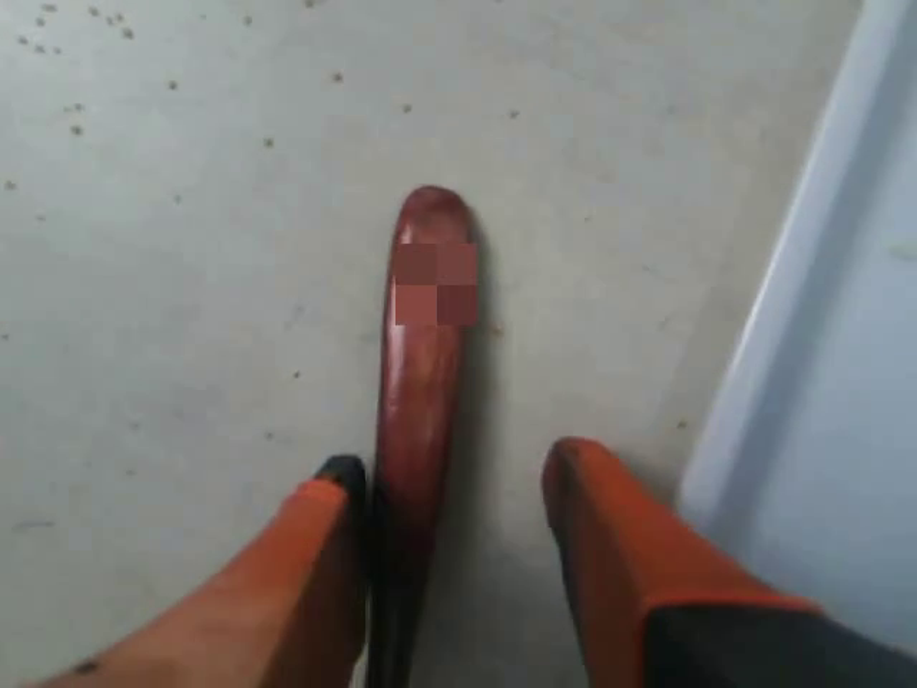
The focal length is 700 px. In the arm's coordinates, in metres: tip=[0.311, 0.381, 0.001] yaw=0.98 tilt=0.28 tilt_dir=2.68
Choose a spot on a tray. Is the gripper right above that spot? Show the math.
Tray: at (810, 323)
Going straight down, the gripper lands at: (466, 500)
Offset right in the picture: about 0.058 m
Offset up in the picture: about 0.033 m
Picture right, in the arm's axes = (cos(yaw), sin(yaw)) = (cos(0.98), sin(0.98)) = (0.557, 0.830)
Picture up, in the arm's axes = (-sin(yaw), cos(yaw)) = (-0.830, 0.557)
Move = offset right * picture right + offset up * picture up = 0.058 * (0.557, 0.830) + 0.033 * (-0.830, 0.557) = (0.005, 0.067) m
New position = tip + move = (0.311, 0.381) + (0.005, 0.067) = (0.316, 0.448) m
Length of the move = sqrt(0.005^2 + 0.067^2) = 0.067 m
Lined up (within 0.02 m)? 0.067 >= 0.02, so no
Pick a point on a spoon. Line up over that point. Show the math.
Spoon: at (426, 366)
Going straight down, the gripper lands at: (466, 500)
Offset right in the picture: about -0.006 m
Offset up in the picture: about 0.026 m
Picture right, in the arm's axes = (cos(yaw), sin(yaw)) = (cos(0.98), sin(0.98)) = (0.557, 0.830)
Picture up, in the arm's axes = (-sin(yaw), cos(yaw)) = (-0.830, 0.557)
Move = offset right * picture right + offset up * picture up = -0.006 * (0.557, 0.830) + 0.026 * (-0.830, 0.557) = (-0.025, 0.010) m
New position = tip + move = (0.311, 0.381) + (-0.025, 0.010) = (0.286, 0.391) m
Length of the move = sqrt((-0.025)^2 + 0.010^2) = 0.027 m
Lined up before the move (within 0.02 m)? 0.027 >= 0.02, so no
